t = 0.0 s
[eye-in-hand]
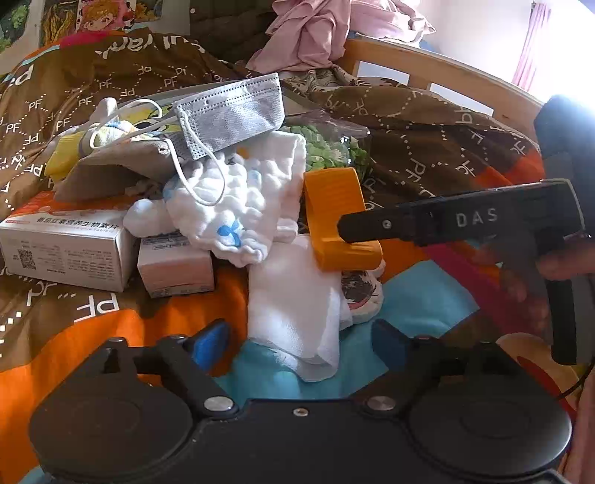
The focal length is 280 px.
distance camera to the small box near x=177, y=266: 17 cm
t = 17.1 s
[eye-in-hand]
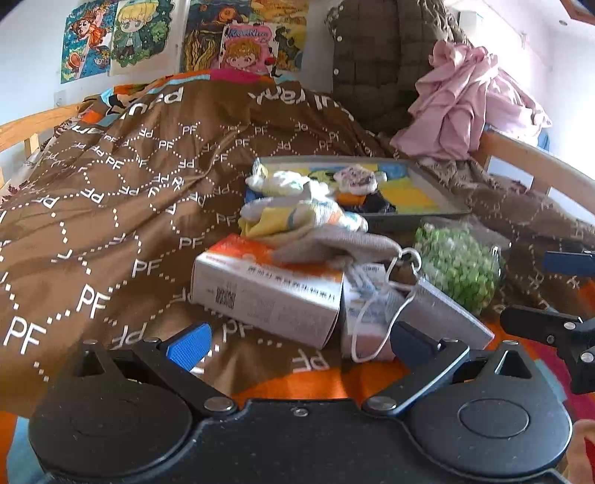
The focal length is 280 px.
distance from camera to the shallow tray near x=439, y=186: 49 cm
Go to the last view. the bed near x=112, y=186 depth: 34 cm
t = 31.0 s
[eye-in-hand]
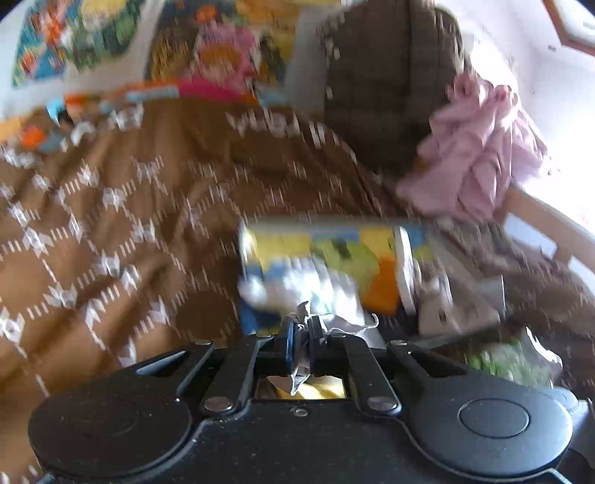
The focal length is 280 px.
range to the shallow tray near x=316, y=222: 45 cm
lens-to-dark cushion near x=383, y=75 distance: 65 cm
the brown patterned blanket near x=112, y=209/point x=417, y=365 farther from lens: The brown patterned blanket near x=112, y=209
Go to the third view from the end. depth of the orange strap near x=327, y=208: 20 cm
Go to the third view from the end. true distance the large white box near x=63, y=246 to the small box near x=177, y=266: 9 cm
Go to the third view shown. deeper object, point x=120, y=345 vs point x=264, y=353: Point x=120, y=345
